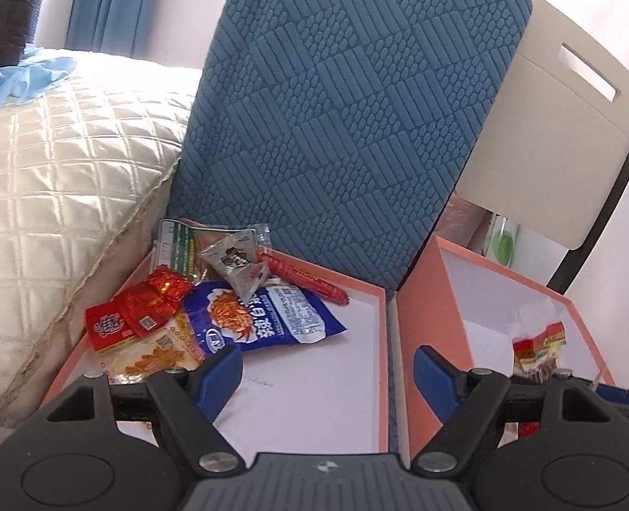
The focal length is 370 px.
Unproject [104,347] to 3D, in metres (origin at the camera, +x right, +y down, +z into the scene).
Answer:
(-0.216, 0.091, 0.324)

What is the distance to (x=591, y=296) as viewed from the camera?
0.637 m

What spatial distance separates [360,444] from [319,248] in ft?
0.951

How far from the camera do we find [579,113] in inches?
16.31

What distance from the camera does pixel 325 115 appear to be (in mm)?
431

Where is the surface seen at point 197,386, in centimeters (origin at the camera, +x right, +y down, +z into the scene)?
(-3.4, 3.7, 9.8)

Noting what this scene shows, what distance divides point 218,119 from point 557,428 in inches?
18.80

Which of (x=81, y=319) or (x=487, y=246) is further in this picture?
(x=487, y=246)

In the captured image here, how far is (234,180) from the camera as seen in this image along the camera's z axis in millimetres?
499

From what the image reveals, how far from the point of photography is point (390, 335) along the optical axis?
1.650 ft

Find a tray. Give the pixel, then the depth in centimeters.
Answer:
(330, 350), 44.3 centimeters

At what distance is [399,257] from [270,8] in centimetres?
38.3

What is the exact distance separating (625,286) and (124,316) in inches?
33.53

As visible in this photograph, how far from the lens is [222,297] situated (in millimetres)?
451

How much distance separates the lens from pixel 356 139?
44.6 centimetres

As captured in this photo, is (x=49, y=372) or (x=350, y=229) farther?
(x=350, y=229)

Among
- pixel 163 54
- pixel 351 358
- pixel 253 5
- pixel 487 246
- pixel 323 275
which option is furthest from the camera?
pixel 163 54

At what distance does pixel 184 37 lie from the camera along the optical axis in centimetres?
195.6
